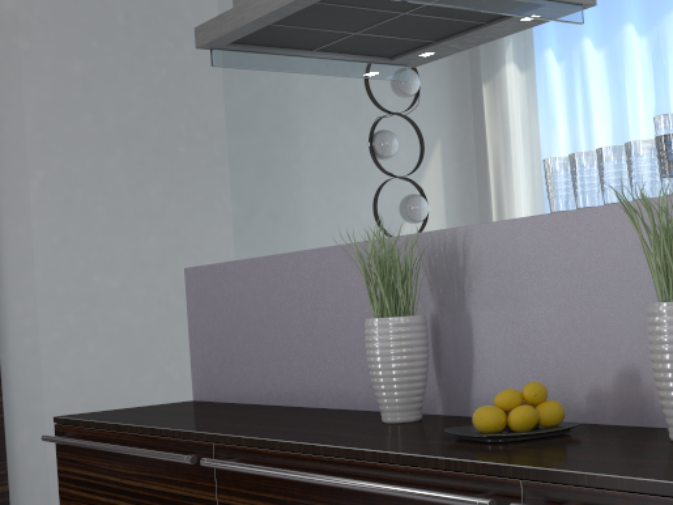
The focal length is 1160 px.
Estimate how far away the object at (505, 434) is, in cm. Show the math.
Edge pixels: (444, 431), (574, 427)
Physical span ≈ 25.7 cm
Apparent span = √((574 - 444)² + (431 - 427)²) = 130 px
Distance = focal length × physical span / apparent span = 1160 × 25.7 / 130 = 229.3 cm
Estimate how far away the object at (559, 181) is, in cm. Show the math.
Edge pixels: (555, 156), (562, 211)
Physical span ≈ 11.8 cm
Apparent span = √((562 - 555)² + (211 - 156)²) = 55 px
Distance = focal length × physical span / apparent span = 1160 × 11.8 / 55 = 248.9 cm
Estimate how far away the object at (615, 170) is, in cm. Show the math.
Edge pixels: (606, 146), (614, 201)
Physical span ≈ 11.6 cm
Apparent span = √((614 - 606)² + (201 - 146)²) = 56 px
Distance = focal length × physical span / apparent span = 1160 × 11.6 / 56 = 240.3 cm
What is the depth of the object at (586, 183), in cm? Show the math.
Edge pixels: (582, 151), (590, 207)
Physical span ≈ 11.9 cm
Apparent span = √((590 - 582)² + (207 - 151)²) = 57 px
Distance = focal length × physical span / apparent span = 1160 × 11.9 / 57 = 242.2 cm
